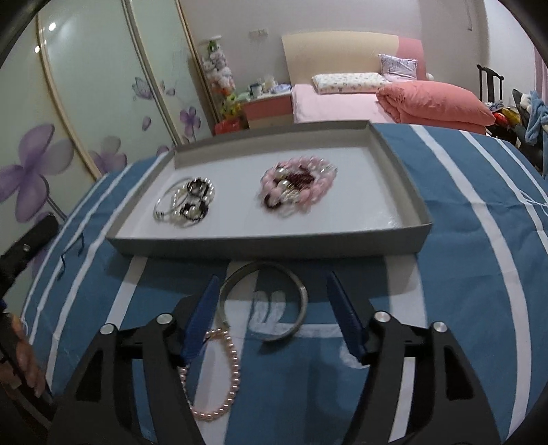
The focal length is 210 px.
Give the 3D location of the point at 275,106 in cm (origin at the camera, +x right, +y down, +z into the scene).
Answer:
(2.0, -104.3, 169.9)

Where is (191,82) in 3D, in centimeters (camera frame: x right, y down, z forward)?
(-78.3, -134.3, 159.1)

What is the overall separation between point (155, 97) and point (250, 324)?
5.384 ft

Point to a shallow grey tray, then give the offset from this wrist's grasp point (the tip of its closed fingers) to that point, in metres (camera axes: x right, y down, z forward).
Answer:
[274, 245], offset (-0.001, -0.020, 0.022)

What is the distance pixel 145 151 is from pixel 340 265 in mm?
1405

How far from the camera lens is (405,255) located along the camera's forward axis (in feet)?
0.488

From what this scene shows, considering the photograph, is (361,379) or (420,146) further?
(420,146)

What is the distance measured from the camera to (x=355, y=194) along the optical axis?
206mm

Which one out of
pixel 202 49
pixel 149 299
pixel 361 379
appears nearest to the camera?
pixel 361 379

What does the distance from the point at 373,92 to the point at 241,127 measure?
4.138 ft

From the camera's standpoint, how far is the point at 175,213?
0.234m

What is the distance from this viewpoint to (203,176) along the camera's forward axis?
11.60 inches

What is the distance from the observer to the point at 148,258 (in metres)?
0.204

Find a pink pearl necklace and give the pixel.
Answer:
(235,369)

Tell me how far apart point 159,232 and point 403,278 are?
0.838 feet

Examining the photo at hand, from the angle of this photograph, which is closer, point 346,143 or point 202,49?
point 346,143

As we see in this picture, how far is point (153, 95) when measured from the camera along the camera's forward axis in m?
1.136

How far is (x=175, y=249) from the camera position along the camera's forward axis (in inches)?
6.97

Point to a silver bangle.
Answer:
[303,297]

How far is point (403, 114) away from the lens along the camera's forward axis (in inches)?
34.59
